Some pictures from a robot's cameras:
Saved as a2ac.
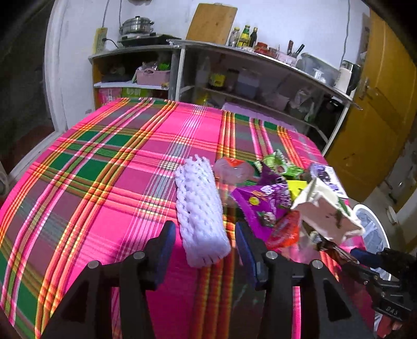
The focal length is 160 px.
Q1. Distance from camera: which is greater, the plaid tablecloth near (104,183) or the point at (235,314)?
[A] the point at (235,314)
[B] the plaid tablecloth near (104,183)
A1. B

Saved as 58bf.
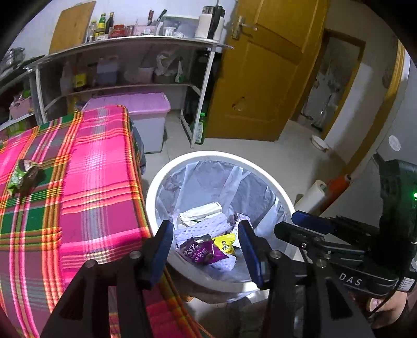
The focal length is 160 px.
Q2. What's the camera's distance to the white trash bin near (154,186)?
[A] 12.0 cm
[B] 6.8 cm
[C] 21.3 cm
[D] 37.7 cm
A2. C

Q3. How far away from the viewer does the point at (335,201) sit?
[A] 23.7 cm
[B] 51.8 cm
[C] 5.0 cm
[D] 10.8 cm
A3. B

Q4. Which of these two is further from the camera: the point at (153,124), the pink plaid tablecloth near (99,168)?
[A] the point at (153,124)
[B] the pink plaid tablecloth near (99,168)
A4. A

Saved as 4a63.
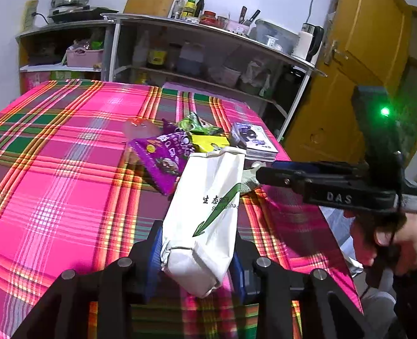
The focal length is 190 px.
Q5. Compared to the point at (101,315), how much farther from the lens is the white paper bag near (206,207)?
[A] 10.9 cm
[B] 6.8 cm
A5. B

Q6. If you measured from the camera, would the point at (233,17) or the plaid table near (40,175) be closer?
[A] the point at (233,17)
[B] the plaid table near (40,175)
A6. B

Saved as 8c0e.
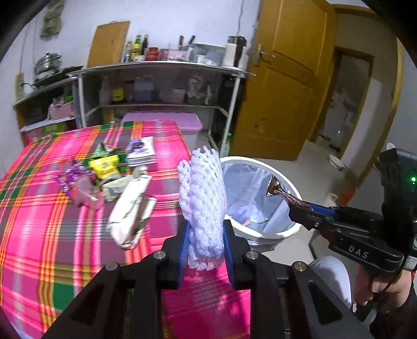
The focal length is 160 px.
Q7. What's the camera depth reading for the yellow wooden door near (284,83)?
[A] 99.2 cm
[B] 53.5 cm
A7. A

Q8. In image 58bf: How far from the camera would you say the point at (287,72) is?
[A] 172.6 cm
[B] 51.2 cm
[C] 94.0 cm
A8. C

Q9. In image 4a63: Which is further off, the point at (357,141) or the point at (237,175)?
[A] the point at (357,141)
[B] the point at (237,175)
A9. A

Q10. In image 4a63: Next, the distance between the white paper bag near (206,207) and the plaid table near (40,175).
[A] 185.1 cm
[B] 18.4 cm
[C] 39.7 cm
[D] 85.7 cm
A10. B

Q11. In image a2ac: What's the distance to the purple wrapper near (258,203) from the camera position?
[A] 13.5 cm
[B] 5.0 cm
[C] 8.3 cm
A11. A

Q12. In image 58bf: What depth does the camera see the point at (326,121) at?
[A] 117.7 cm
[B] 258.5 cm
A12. B

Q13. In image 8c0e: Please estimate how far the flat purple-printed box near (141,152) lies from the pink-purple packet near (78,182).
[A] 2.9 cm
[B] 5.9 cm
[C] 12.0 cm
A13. C

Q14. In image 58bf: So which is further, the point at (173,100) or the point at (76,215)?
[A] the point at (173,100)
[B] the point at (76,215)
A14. A

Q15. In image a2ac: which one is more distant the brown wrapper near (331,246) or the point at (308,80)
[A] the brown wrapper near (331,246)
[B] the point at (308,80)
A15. B

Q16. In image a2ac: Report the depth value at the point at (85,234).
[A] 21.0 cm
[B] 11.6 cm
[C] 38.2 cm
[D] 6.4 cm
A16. B

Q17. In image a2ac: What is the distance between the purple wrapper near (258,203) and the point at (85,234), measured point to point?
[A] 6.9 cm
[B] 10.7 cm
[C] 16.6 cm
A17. C

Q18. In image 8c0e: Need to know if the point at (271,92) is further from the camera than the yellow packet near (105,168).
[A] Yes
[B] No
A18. A

